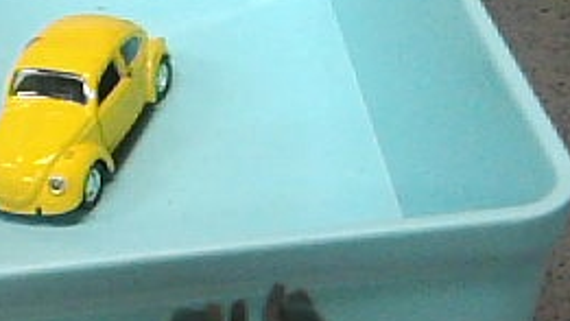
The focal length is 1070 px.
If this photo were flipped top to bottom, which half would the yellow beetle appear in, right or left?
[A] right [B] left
B
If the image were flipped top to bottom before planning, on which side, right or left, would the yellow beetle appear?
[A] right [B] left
B
